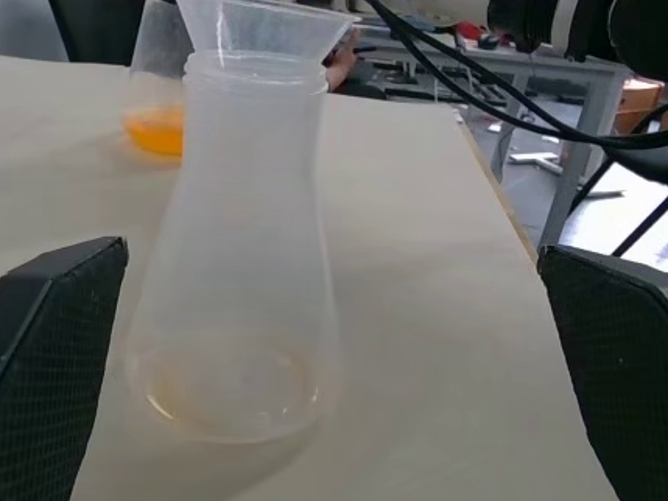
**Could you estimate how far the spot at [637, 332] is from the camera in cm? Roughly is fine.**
I'd estimate 8 centimeters.

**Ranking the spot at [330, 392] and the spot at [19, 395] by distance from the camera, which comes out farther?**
That would be the spot at [330, 392].

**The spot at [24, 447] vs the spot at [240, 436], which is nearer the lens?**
The nearer one is the spot at [24, 447].

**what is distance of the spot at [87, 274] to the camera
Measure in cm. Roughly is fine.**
Maybe 8 centimeters.

